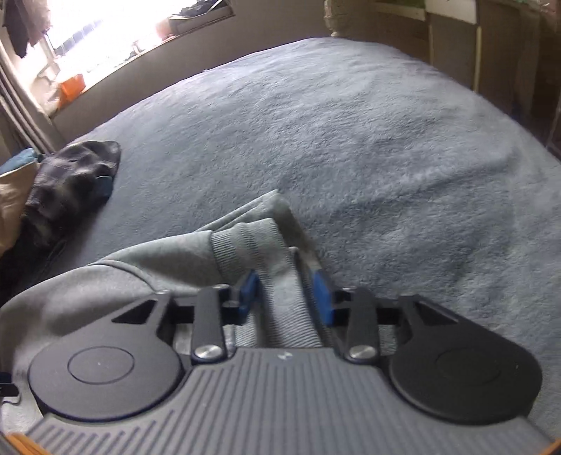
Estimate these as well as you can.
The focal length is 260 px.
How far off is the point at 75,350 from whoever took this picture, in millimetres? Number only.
49

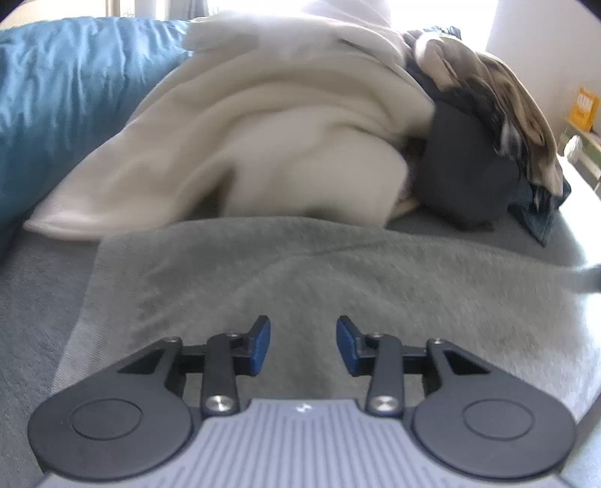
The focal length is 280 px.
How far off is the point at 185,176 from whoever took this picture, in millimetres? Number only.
258

